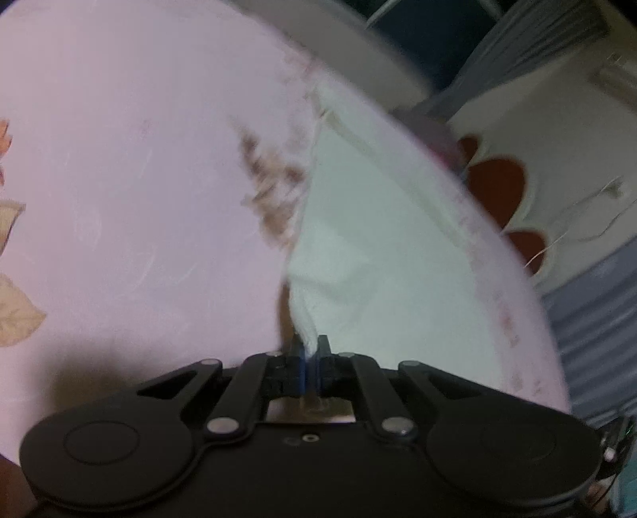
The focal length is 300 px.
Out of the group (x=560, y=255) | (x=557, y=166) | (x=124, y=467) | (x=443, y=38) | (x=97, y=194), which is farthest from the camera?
(x=443, y=38)

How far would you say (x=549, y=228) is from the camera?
112.6cm

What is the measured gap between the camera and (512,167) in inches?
56.45

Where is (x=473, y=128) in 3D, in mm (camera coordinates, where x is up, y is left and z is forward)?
(1112, -1242, 1865)

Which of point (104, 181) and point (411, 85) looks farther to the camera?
point (411, 85)

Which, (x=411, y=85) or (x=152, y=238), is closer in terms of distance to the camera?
(x=152, y=238)

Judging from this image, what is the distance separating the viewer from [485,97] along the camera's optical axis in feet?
5.462

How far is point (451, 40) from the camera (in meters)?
1.444

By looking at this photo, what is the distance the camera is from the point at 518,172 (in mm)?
1384

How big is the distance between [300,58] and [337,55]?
1.610 m

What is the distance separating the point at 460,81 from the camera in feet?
5.197

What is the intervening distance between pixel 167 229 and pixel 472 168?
2068 mm

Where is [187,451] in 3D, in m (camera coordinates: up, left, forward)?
(-0.037, 0.026, 0.049)

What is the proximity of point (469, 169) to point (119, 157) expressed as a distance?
6.859 feet

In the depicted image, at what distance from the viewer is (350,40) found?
59.55 inches

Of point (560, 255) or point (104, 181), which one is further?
point (560, 255)

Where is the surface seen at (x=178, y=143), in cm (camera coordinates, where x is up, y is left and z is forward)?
(8.2, 8.6, 16.2)

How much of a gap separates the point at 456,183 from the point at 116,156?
82.6 centimetres

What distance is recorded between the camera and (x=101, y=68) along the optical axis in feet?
0.435

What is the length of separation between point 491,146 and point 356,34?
1.191 metres

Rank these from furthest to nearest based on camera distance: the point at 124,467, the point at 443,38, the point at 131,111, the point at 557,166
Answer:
1. the point at 443,38
2. the point at 557,166
3. the point at 131,111
4. the point at 124,467

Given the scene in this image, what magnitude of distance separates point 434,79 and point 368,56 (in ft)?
1.728

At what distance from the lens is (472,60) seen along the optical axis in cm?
144.5
